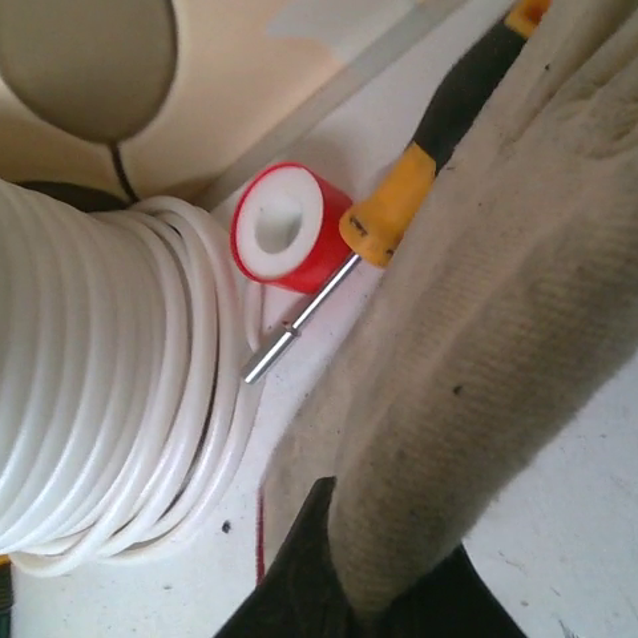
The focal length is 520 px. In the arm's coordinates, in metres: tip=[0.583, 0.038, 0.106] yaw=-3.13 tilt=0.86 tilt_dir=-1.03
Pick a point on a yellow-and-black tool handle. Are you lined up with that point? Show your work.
Yellow-and-black tool handle: at (375, 225)
Going straight down, the gripper lands at: (504, 473)
Gap right in the image ≈ -0.032 m
Gap up in the image ≈ 0.084 m
Image right, in the arm's axes = (cos(yaw), sin(yaw)) = (cos(-3.13), sin(-3.13)) = (-1.000, -0.012)
Image up, in the arm's axes = (-sin(yaw), cos(yaw)) = (0.012, -1.000)
Move = gap right · image right + gap up · image up = -0.032 · (-1.000, -0.012) + 0.084 · (0.012, -1.000) = (0.033, -0.084) m
New position = tip + move = (0.583, 0.038) + (0.033, -0.084) = (0.616, -0.046) m
Length of the move = √(0.033² + (-0.084)²) = 0.090 m
Lined up (within 0.02 m)? 0.090 ≥ 0.02, so no
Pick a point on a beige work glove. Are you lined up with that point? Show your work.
Beige work glove: at (513, 346)
Going straight down, the gripper lands at: (504, 473)
Gap right in the image ≈ 0.032 m
Gap up in the image ≈ 0.023 m
Image right, in the arm's axes = (cos(yaw), sin(yaw)) = (cos(-3.13), sin(-3.13)) = (-1.000, -0.012)
Image up, in the arm's axes = (-sin(yaw), cos(yaw)) = (0.012, -1.000)
Move = gap right · image right + gap up · image up = 0.032 · (-1.000, -0.012) + 0.023 · (0.012, -1.000) = (-0.032, -0.023) m
New position = tip + move = (0.583, 0.038) + (-0.032, -0.023) = (0.551, 0.015) m
Length of the move = √((-0.032)² + (-0.023)²) = 0.039 m
Lined up (within 0.02 m)? 0.039 ≥ 0.02, so no
